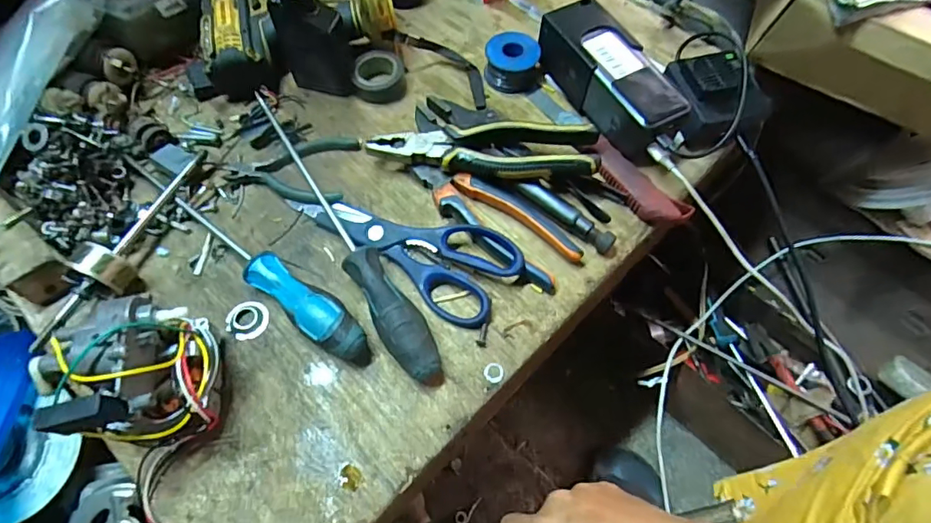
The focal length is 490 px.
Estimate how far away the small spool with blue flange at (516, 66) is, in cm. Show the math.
Edges: (513, 31), (513, 94)
Physical size parallel to the image plane ≈ 6.3 cm
Size in the image = 94 - 31 = 63 px
Depth = focal length × physical size / size in the image = 490 × 6.3 / 63 = 49.0 cm
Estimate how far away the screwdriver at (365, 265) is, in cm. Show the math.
Edges: (265, 100), (412, 377)
Physical size parallel to the image plane ≈ 25.9 cm
Size in the image = √((412 - 265)² + (377 - 100)²) = 314 px
Depth = focal length × physical size / size in the image = 490 × 25.9 / 314 = 40.4 cm
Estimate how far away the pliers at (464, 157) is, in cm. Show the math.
Edges: (369, 153), (589, 154)
Physical size parallel to the image plane ≈ 19.6 cm
Size in the image = √((589 - 369)² + (154 - 153)²) = 220 px
Depth = focal length × physical size / size in the image = 490 × 19.6 / 220 = 43.7 cm
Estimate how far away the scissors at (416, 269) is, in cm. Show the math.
Edges: (307, 203), (475, 328)
Physical size parallel to the image plane ≈ 17.4 cm
Size in the image = √((475 - 307)² + (328 - 203)²) = 209 px
Depth = focal length × physical size / size in the image = 490 × 17.4 / 209 = 40.8 cm
